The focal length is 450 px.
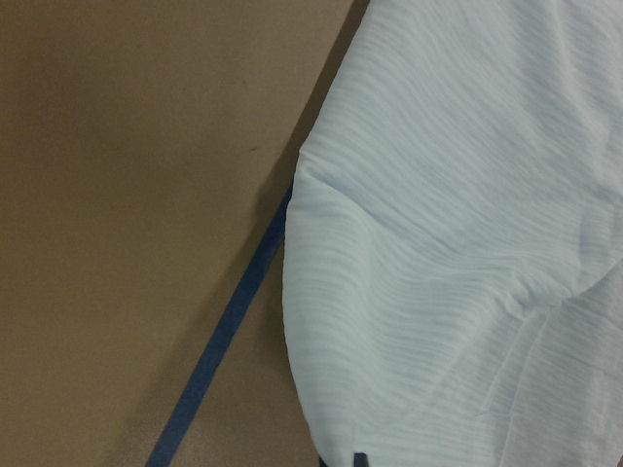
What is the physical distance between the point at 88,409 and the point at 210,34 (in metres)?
0.168

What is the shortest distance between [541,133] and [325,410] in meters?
0.216

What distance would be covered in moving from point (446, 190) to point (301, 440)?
0.493 feet

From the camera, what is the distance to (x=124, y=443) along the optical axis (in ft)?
0.647

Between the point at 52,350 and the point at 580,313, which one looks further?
the point at 580,313

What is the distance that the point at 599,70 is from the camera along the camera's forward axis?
0.291 meters

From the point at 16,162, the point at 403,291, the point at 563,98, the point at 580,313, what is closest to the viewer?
the point at 16,162

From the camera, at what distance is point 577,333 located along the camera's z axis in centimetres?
29.9

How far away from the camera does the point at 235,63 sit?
201 millimetres

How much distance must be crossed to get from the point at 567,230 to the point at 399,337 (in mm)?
142

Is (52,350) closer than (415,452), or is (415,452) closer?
(52,350)

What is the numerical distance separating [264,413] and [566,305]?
0.203m

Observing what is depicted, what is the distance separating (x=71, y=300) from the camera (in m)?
0.184

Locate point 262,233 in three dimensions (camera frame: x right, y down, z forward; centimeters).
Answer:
(-2.3, -0.1, 21.3)

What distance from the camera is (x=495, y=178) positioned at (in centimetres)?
25.6

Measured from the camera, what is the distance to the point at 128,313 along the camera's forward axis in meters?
0.193

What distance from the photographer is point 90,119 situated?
0.593ft

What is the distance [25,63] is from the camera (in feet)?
0.559

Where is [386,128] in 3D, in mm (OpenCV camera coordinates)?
(37, -52, 221)

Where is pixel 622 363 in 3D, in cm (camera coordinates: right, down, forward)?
(22.2, 9.1, 32.1)

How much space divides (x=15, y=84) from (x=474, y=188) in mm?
219

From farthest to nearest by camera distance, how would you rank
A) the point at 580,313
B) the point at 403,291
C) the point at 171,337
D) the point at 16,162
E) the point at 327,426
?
1. the point at 580,313
2. the point at 403,291
3. the point at 171,337
4. the point at 16,162
5. the point at 327,426

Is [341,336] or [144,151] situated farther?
[144,151]
